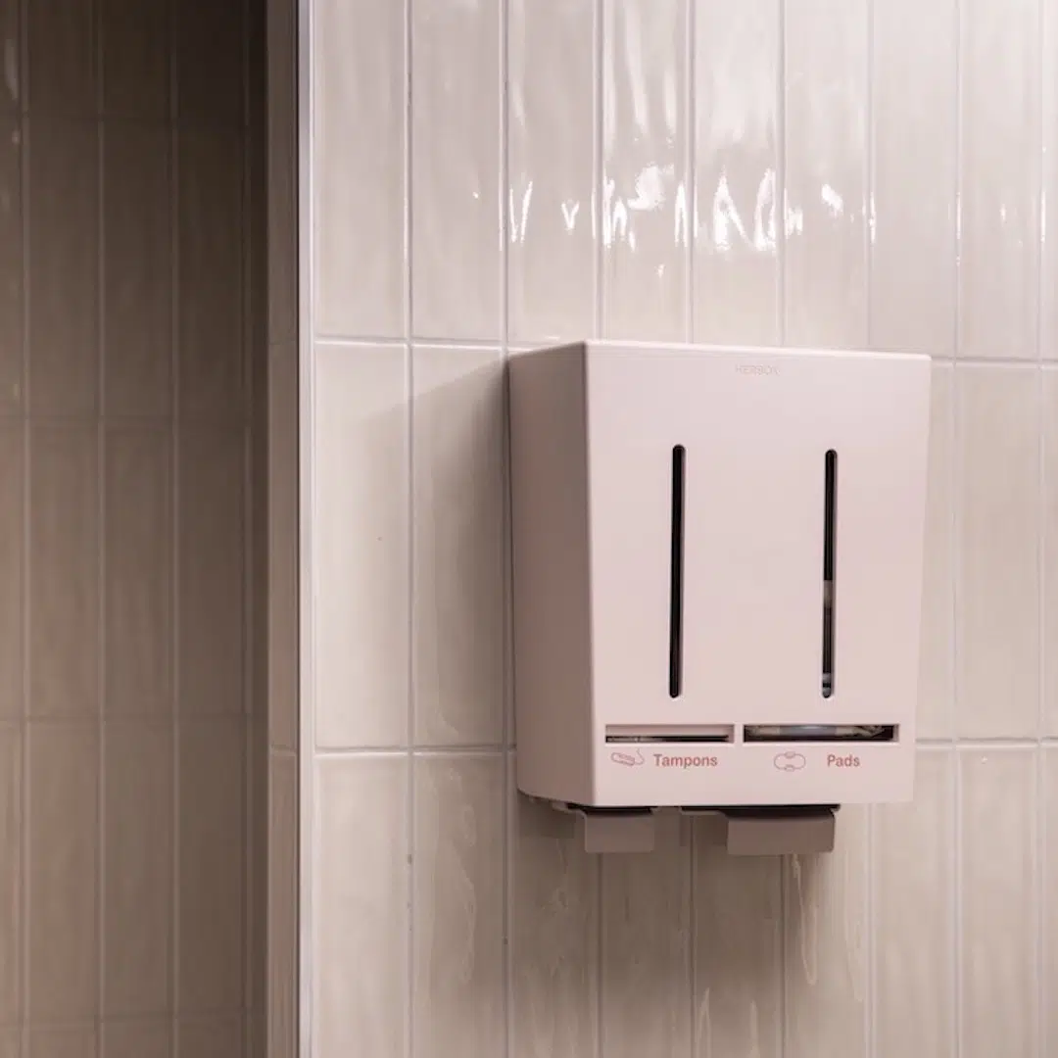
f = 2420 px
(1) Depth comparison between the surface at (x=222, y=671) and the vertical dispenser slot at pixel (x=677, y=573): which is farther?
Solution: The surface at (x=222, y=671).
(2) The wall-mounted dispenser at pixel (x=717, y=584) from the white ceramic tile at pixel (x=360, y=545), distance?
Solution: 0.26 m.
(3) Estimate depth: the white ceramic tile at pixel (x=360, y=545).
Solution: 1.72 m.
